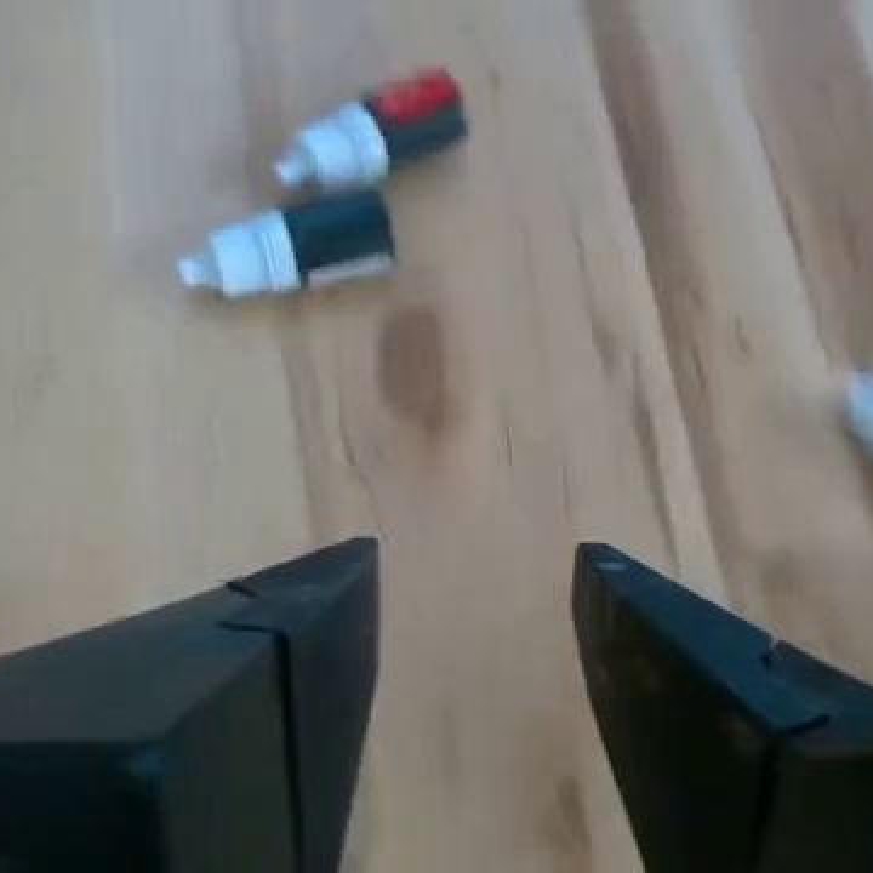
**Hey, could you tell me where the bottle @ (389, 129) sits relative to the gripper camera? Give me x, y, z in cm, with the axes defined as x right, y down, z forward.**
(-0.6, -7.2, 18.2)

